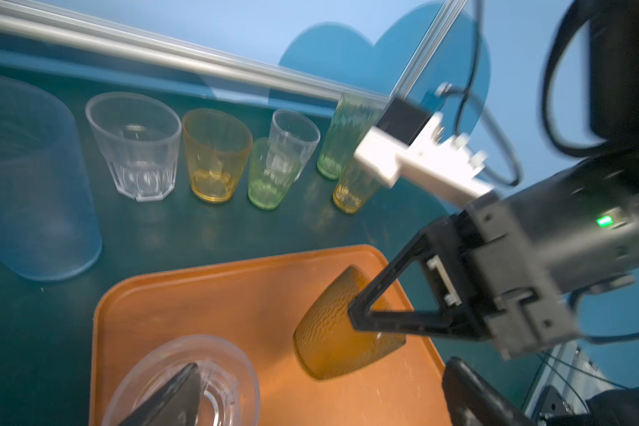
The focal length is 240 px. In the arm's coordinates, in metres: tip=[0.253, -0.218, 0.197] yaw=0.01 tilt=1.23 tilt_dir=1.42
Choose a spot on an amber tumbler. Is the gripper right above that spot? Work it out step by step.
Amber tumbler: pixel (334, 349)
Spot straight below the gripper: (258, 410)
Offset right in the image: about 0.045 m
Offset up in the image: about 0.036 m
Image right, in the arm's axes = (cos(yaw), sin(yaw)) = (cos(0.01), sin(0.01)) = (1.000, 0.010)
Image up, in the arm's axes = (-sin(yaw), cos(yaw)) = (-0.010, 1.000)
Move = offset right * image right + offset up * image up = 0.045 * (1.000, 0.010) + 0.036 * (-0.010, 1.000) = (0.045, 0.036) m
New position = tip + move = (0.253, -0.218) + (0.045, 0.036) = (0.298, -0.182) m
Distance to move = sqrt(0.045^2 + 0.036^2) = 0.058 m
Lined up (within 0.02 m)? 0.058 >= 0.02, so no
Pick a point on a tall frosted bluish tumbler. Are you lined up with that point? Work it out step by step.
Tall frosted bluish tumbler: pixel (40, 230)
Spot straight below the gripper: (258, 410)
Offset right in the image: about -0.174 m
Offset up in the image: about 0.097 m
Image right, in the arm's axes = (cos(yaw), sin(yaw)) = (cos(0.01), sin(0.01)) = (1.000, 0.010)
Image up, in the arm's axes = (-sin(yaw), cos(yaw)) = (-0.010, 1.000)
Move = offset right * image right + offset up * image up = -0.174 * (1.000, 0.010) + 0.097 * (-0.010, 1.000) = (-0.175, 0.095) m
New position = tip + move = (0.253, -0.218) + (-0.175, 0.095) = (0.078, -0.123) m
Distance to move = sqrt((-0.175)^2 + 0.095^2) = 0.199 m
Lined up (within 0.02 m)? 0.199 >= 0.02, so no
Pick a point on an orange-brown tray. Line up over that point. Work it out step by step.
Orange-brown tray: pixel (245, 301)
Spot straight below the gripper: (258, 410)
Offset right in the image: about -0.012 m
Offset up in the image: about 0.109 m
Image right, in the arm's axes = (cos(yaw), sin(yaw)) = (cos(0.01), sin(0.01)) = (1.000, 0.010)
Image up, in the arm's axes = (-sin(yaw), cos(yaw)) = (-0.010, 1.000)
Move = offset right * image right + offset up * image up = -0.012 * (1.000, 0.010) + 0.109 * (-0.010, 1.000) = (-0.013, 0.109) m
New position = tip + move = (0.253, -0.218) + (-0.013, 0.109) = (0.240, -0.109) m
Distance to move = sqrt((-0.013)^2 + 0.109^2) = 0.110 m
Lined up before the move (within 0.02 m)? 0.110 >= 0.02, so no
